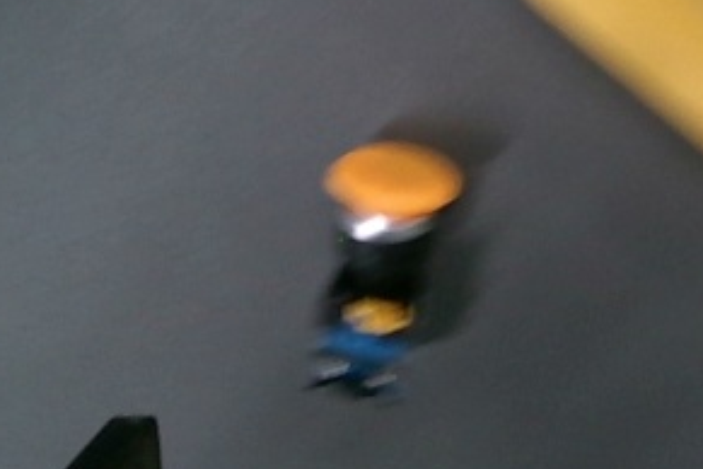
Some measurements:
What is the distance between the camera and the orange-yellow-capped button?

28.6 centimetres

Along its longest axis, how long is the orange-yellow-capped button?

4.1 centimetres

